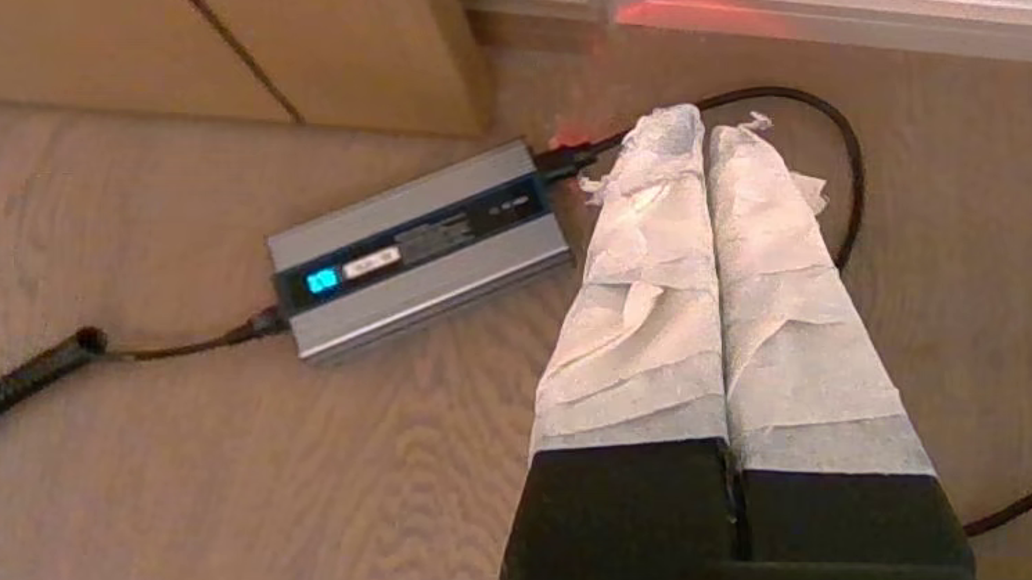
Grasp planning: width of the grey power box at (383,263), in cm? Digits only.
10.5
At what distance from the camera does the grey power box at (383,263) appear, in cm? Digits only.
70.1
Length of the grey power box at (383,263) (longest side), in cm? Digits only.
22.0
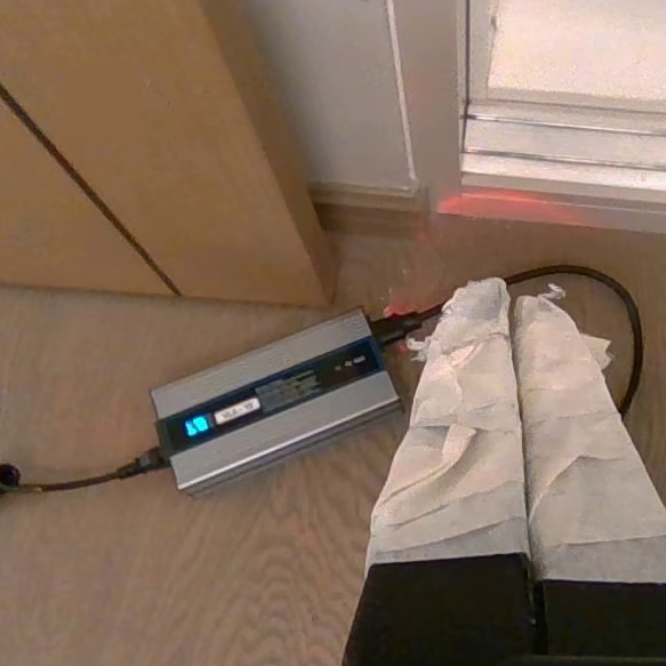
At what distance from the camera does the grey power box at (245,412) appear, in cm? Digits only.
70.2
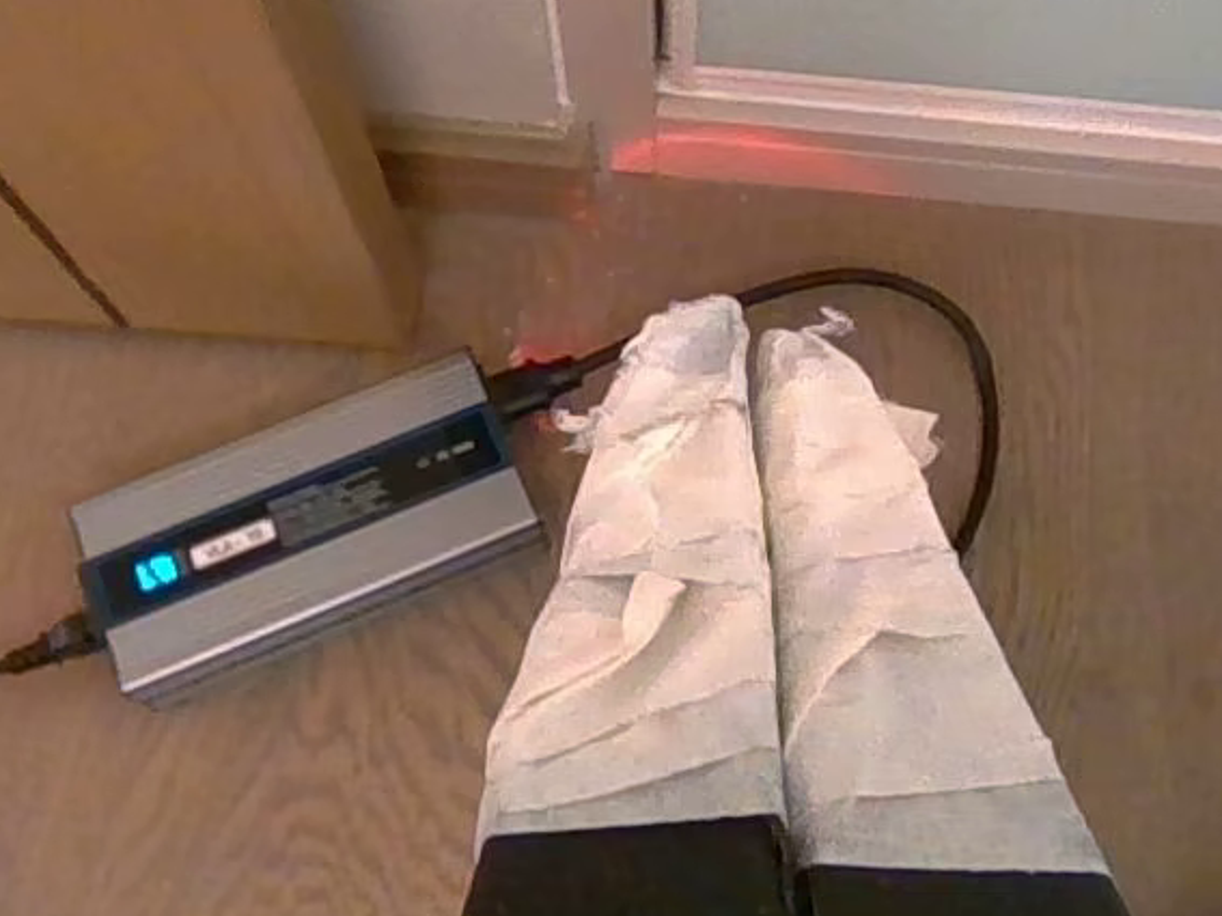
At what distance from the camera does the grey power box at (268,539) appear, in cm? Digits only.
70.3
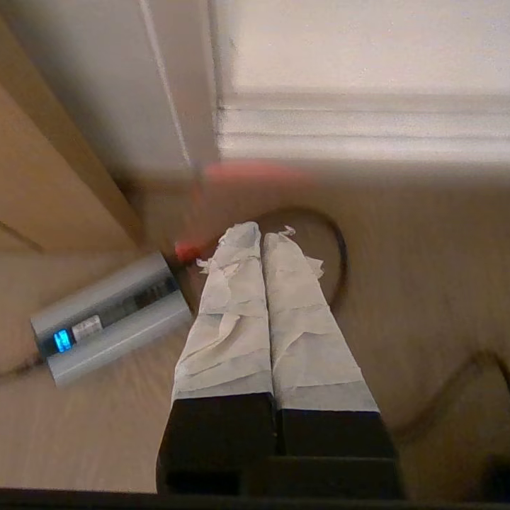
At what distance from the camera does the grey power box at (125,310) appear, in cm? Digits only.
67.6
